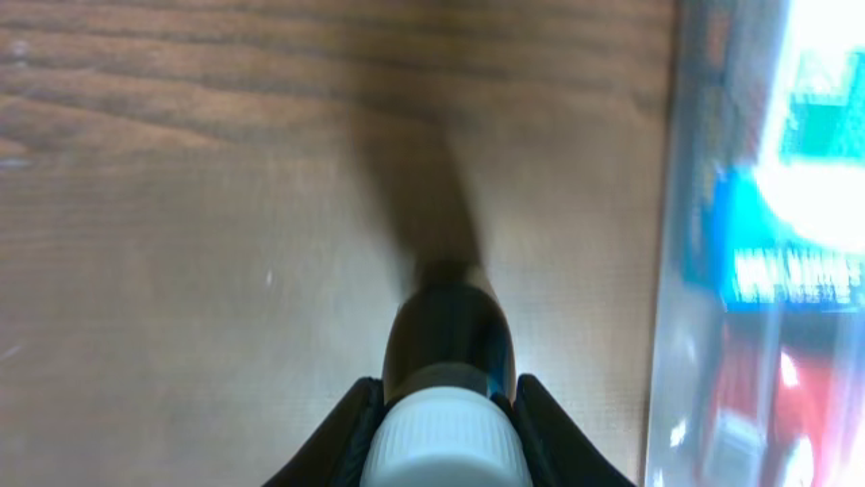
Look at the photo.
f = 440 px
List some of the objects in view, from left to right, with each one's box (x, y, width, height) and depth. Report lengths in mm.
1. clear plastic container: [645, 0, 220, 487]; 194 mm
2. blue package: [711, 169, 154, 142]; 153 mm

